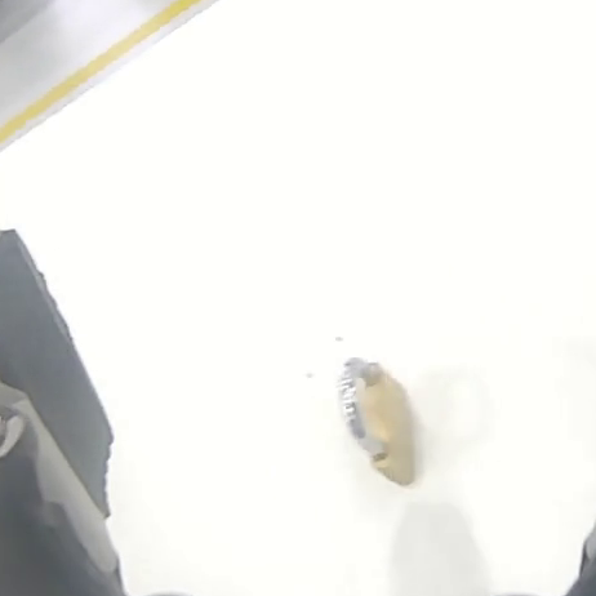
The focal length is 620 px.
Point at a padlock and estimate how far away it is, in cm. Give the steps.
Pixel: (377, 425)
Opposite edges: (356, 357), (404, 485)
Apparent span = √((404 - 356)² + (485 - 357)²) = 137 px
Actual span ≈ 5.6 cm
Depth = focal length × actual span / apparent span = 620 × 5.6 / 137 = 25.3 cm
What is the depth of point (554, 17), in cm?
36.3
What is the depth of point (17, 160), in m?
0.51
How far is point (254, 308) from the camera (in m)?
0.34
